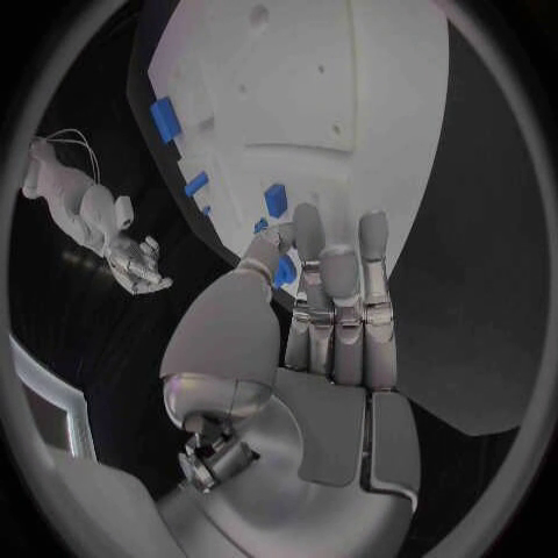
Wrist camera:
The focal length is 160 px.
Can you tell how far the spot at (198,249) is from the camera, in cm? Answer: 102.5 cm
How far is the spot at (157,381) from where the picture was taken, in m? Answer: 0.633 m
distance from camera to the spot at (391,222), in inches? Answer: 4.0 in
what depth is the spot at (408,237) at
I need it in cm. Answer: 9.9 cm
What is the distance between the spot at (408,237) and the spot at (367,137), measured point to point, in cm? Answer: 6.8 cm
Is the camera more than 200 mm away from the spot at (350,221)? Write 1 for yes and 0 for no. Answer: 0
